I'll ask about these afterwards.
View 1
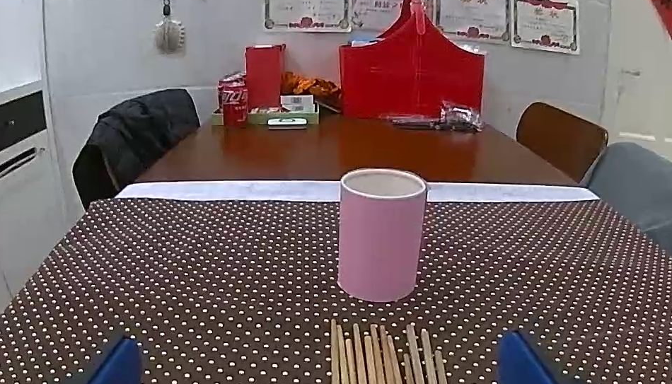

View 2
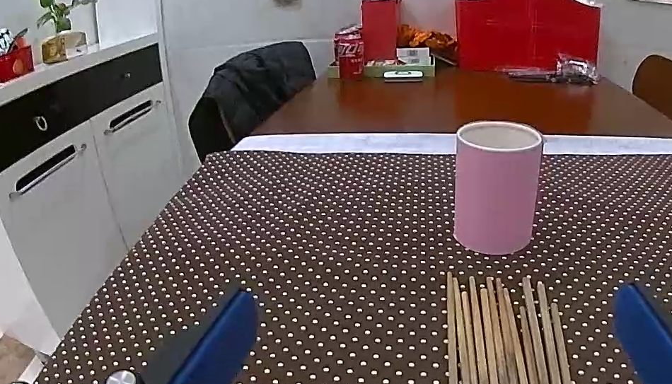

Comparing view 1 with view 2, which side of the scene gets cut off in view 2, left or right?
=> Right
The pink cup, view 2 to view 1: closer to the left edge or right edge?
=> Left edge
